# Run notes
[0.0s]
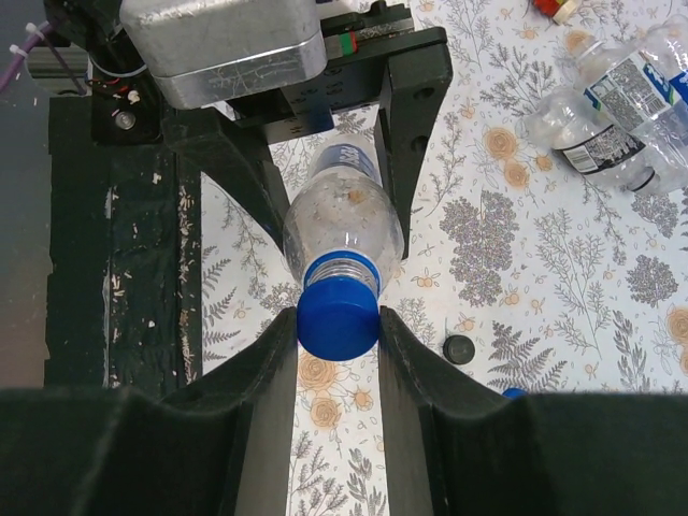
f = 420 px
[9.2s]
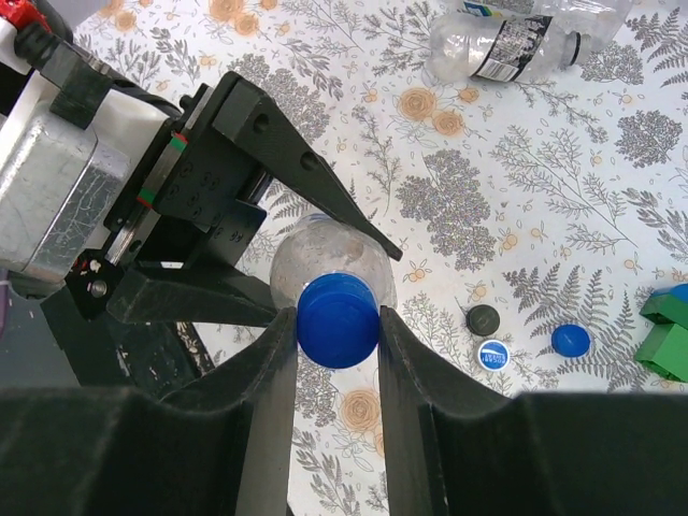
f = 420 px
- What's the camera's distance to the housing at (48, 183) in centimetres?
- Estimated at 10 cm.
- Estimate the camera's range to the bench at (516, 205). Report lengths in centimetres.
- I'd estimate 42 cm.
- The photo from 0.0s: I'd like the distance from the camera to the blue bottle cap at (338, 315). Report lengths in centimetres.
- Somewhere near 14 cm.
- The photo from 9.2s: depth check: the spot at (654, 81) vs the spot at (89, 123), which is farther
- Farther: the spot at (654, 81)
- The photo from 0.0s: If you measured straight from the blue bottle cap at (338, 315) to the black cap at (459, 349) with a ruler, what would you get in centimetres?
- I get 31 cm.
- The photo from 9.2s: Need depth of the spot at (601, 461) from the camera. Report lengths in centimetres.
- 3 cm or so.
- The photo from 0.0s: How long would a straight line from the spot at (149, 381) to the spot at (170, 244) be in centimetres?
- I'd say 13 cm.
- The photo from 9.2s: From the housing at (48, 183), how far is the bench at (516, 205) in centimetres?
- Looks like 40 cm.
